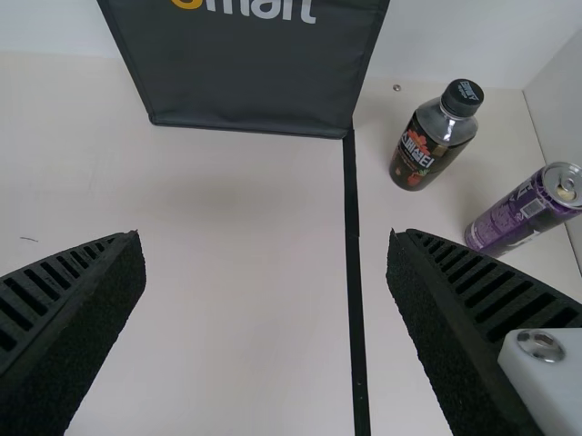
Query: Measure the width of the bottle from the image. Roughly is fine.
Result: 73 mm
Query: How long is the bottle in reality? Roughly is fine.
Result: 163 mm
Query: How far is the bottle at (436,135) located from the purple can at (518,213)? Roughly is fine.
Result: 123 mm
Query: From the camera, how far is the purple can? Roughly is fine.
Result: 384 mm
